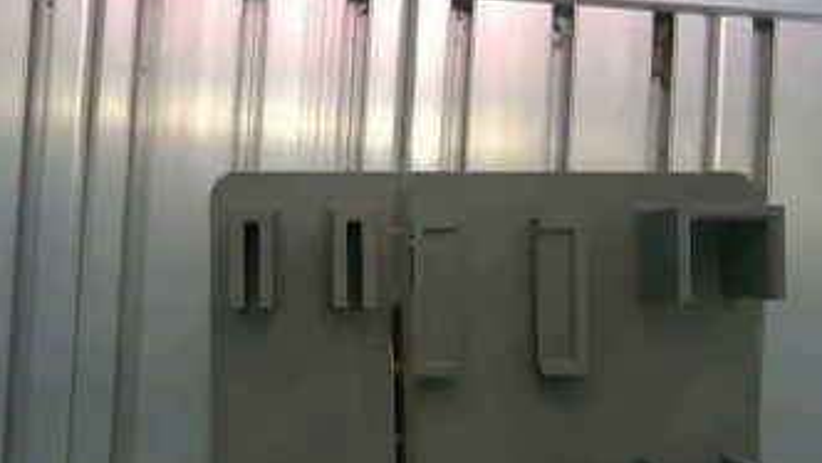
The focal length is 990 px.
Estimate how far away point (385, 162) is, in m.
0.374
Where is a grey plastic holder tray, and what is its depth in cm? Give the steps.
Position in the image: (590, 325)
Edges: (214, 428), (756, 428)
Apparent size = 756 - 214 = 542 px
Actual size ≈ 20.4 cm
Depth = focal length * actual size / apparent size = 990 * 20.4 / 542 = 37.3 cm
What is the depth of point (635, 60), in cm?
37.9
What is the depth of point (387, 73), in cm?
37.6
